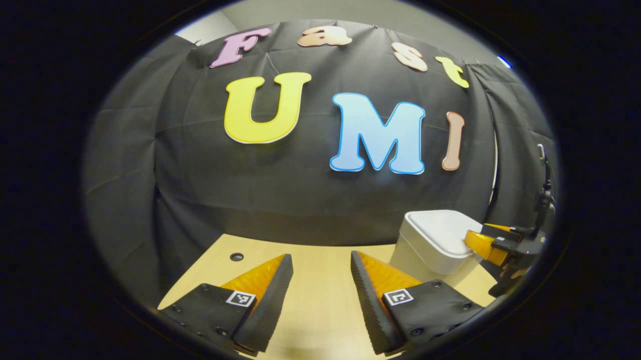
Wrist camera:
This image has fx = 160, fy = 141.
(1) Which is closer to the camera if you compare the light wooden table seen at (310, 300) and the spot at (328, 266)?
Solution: light wooden table seen at (310, 300)
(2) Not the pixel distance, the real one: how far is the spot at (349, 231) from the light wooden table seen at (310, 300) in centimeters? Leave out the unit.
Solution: 34.7
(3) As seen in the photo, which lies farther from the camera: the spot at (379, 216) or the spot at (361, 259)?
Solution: spot at (379, 216)
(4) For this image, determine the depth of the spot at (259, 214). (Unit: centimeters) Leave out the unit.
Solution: 58.8
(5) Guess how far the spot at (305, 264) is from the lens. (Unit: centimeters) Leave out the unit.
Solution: 53.0
